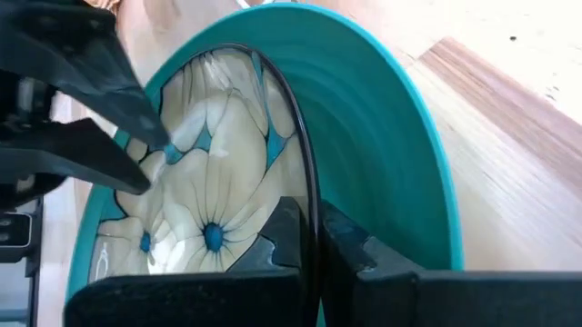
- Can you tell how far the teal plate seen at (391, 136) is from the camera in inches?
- About 5.2 inches.
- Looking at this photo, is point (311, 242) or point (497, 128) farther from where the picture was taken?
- Point (497, 128).
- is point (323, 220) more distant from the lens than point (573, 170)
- No.
